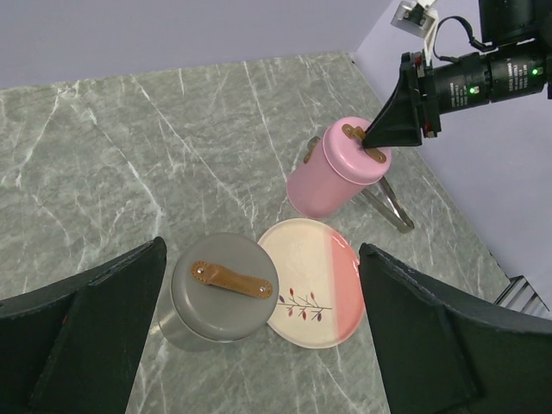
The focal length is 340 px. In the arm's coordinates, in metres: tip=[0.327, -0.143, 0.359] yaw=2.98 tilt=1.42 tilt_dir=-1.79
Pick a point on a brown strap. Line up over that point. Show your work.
Brown strap: at (210, 273)
Where the gripper would land: (183, 330)
Offset right in the image ≈ 0.012 m
Offset up in the image ≈ 0.045 m
Image right, in the arm's axes = (cos(yaw), sin(yaw)) = (cos(2.98), sin(2.98)) = (-0.987, 0.161)
Image up, in the arm's axes = (-sin(yaw), cos(yaw)) = (-0.161, -0.987)
Move = offset right × image right + offset up × image up = 0.012 × (-0.987, 0.161) + 0.045 × (-0.161, -0.987) = (-0.019, -0.042) m
Goal = tip + move = (0.327, -0.143) + (-0.019, -0.042) = (0.308, -0.185) m
Length of the move = √((-0.019)² + (-0.042)²) = 0.046 m
Lined up before the move (within 0.02 m)? 0.046 ≥ 0.02, so no
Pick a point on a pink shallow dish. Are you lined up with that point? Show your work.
Pink shallow dish: at (319, 310)
Where the gripper would land: (183, 330)
Offset right in the image ≈ 0.223 m
Offset up in the image ≈ 0.071 m
Image right, in the arm's axes = (cos(yaw), sin(yaw)) = (cos(2.98), sin(2.98)) = (-0.987, 0.161)
Image up, in the arm's axes = (-sin(yaw), cos(yaw)) = (-0.161, -0.987)
Move = offset right × image right + offset up × image up = 0.223 × (-0.987, 0.161) + 0.071 × (-0.161, -0.987) = (-0.232, -0.034) m
Goal = tip + move = (0.327, -0.143) + (-0.232, -0.034) = (0.095, -0.177) m
Length of the move = √((-0.232)² + (-0.034)²) = 0.234 m
Lined up (within 0.02 m)? 0.234 ≥ 0.02, so no
